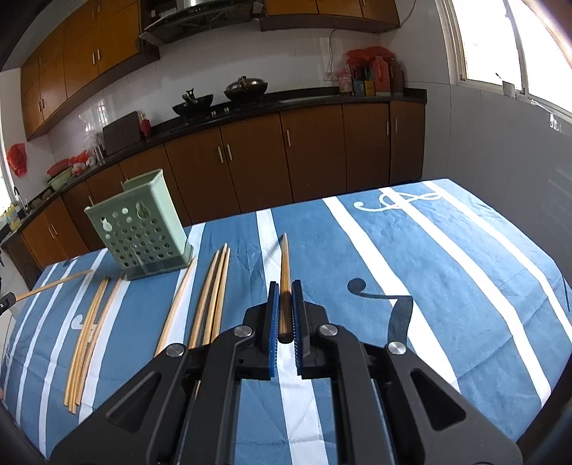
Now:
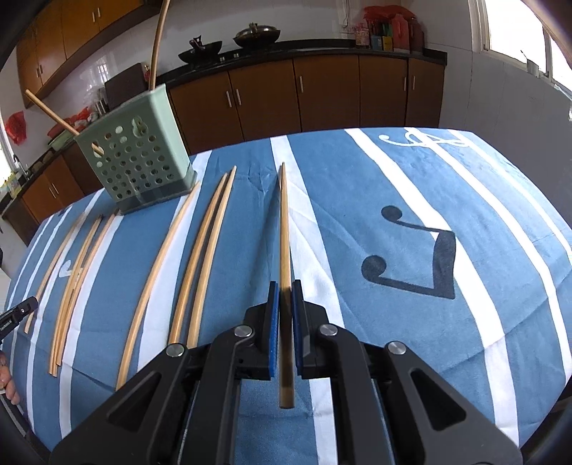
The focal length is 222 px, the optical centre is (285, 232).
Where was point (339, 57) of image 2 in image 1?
[324, 108]
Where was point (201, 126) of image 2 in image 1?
[195, 180]
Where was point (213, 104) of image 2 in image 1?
[206, 159]
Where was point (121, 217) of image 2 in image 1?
[127, 282]
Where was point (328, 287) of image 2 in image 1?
hidden
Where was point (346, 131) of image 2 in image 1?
[324, 202]
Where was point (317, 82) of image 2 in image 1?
[303, 135]
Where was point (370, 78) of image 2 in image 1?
[354, 127]
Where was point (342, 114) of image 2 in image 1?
[329, 167]
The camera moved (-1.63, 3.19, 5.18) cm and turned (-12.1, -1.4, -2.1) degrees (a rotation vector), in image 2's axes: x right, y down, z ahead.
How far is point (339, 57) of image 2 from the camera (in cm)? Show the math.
In image 1: (324, 108)
Lens distortion: too large to triangulate
Estimated depth: about 97.4 cm
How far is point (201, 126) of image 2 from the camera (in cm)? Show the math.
In image 1: (195, 180)
Lens distortion: too large to triangulate
Estimated depth: about 119.4 cm
